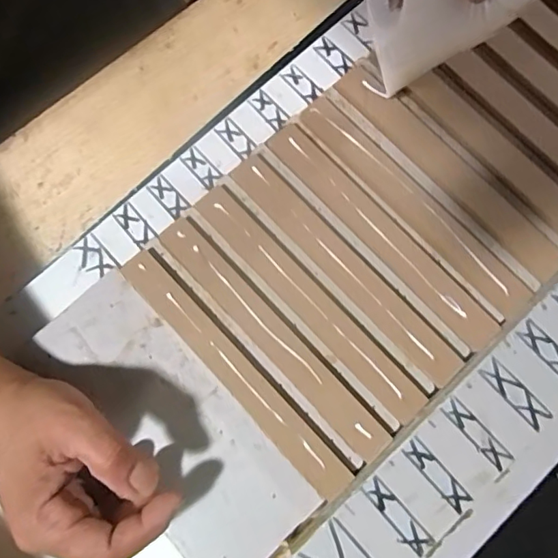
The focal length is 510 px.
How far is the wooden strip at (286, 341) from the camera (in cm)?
30.7
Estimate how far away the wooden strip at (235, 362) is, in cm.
30.5
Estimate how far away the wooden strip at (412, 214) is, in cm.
32.3
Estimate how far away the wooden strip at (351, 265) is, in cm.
31.6
